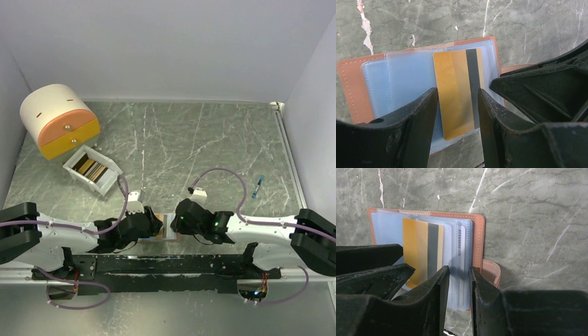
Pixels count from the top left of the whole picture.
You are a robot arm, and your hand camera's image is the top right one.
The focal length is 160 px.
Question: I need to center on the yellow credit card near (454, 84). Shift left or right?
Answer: Left.

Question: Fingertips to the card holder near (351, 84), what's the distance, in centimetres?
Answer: 9 cm.

